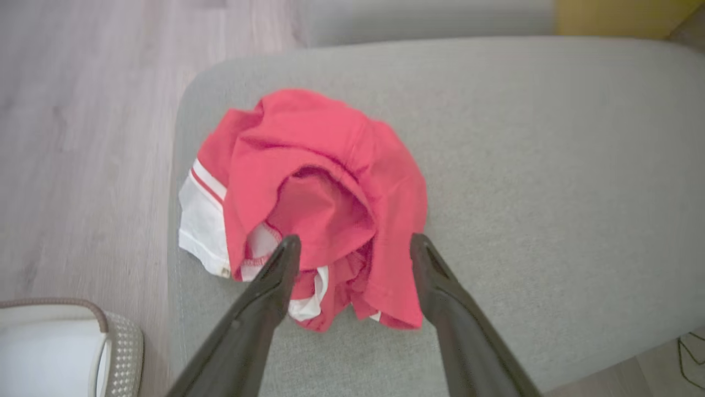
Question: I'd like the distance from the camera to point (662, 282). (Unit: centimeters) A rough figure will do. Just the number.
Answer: 37

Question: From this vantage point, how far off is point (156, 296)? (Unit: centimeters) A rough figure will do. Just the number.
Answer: 59

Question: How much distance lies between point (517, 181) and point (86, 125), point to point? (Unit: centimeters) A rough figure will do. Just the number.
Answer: 111

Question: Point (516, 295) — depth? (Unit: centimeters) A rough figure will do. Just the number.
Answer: 33

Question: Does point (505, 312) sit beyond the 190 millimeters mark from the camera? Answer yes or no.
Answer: yes

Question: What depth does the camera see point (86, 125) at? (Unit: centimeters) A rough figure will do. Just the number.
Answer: 78

